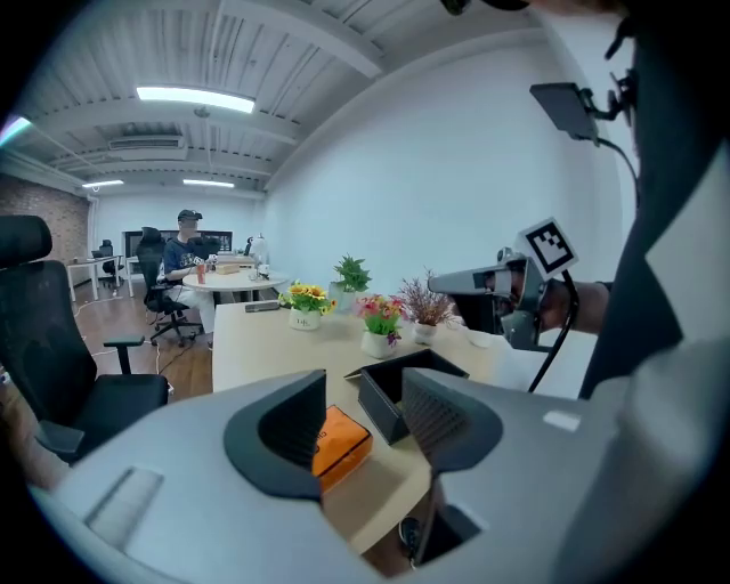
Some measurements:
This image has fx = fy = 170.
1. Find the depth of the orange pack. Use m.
0.19 m from the camera.
